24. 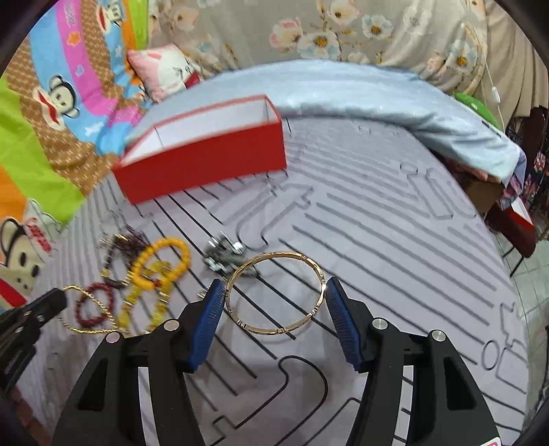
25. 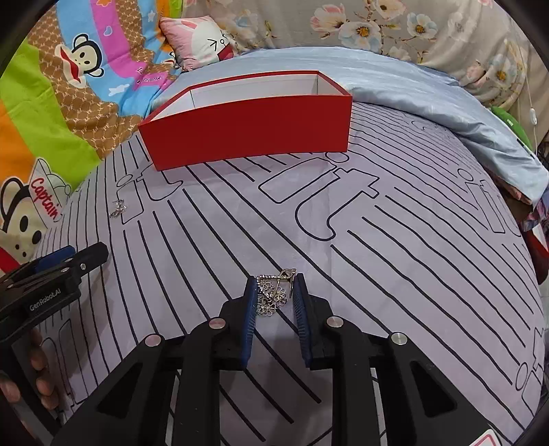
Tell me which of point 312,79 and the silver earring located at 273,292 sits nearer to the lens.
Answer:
I'd say the silver earring located at 273,292.
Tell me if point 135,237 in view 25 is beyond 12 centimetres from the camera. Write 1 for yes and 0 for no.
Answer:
1
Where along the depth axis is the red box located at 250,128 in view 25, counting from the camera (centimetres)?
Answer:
I'd estimate 19.1 centimetres.
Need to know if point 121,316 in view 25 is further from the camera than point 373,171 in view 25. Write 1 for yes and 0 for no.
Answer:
0
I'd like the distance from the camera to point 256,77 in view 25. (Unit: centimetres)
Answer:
About 28.6 centimetres.
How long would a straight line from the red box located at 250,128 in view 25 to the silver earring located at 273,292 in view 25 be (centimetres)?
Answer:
About 15.4 centimetres.
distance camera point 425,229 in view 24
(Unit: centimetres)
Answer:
16.8 centimetres.
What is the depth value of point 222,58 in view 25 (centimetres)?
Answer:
Around 75.8 centimetres.
